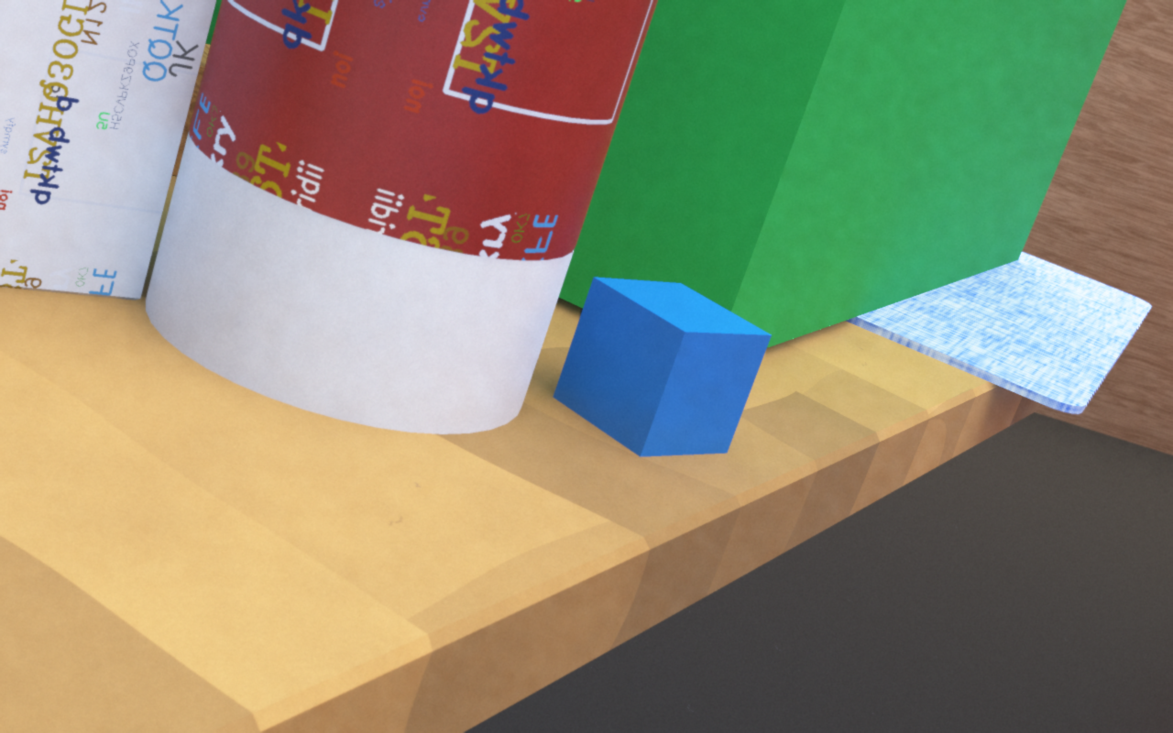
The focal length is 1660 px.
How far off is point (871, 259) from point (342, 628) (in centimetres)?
33.6

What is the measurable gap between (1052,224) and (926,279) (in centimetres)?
364.8

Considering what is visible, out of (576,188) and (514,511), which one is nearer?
(514,511)

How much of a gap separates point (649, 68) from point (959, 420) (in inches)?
6.50

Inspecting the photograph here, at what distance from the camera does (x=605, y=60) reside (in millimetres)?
335

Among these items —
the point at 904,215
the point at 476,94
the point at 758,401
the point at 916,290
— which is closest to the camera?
the point at 476,94

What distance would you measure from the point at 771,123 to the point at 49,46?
0.617 ft

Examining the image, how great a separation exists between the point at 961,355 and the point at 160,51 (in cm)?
31.8

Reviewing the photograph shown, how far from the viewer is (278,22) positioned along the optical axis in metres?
0.323

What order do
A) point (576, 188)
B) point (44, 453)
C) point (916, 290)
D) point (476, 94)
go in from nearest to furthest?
point (44, 453) → point (476, 94) → point (576, 188) → point (916, 290)

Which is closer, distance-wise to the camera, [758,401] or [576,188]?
[576,188]

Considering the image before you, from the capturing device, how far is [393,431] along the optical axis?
1.124 feet

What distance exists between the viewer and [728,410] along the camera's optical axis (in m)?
0.391

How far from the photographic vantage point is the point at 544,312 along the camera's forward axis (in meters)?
0.362

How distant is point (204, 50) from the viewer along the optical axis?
1.584ft

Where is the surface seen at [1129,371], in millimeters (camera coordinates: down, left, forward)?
(13, -1393, 4256)

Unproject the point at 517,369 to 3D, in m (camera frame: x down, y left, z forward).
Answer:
(0.001, 0.015, 0.361)

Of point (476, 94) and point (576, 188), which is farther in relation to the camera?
point (576, 188)

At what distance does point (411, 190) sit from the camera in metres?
0.324

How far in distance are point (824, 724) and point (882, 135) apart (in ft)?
6.002

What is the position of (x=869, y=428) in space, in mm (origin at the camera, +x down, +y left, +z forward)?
(17, -78, 458)

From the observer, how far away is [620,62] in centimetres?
34.1

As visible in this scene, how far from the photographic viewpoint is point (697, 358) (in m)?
0.374
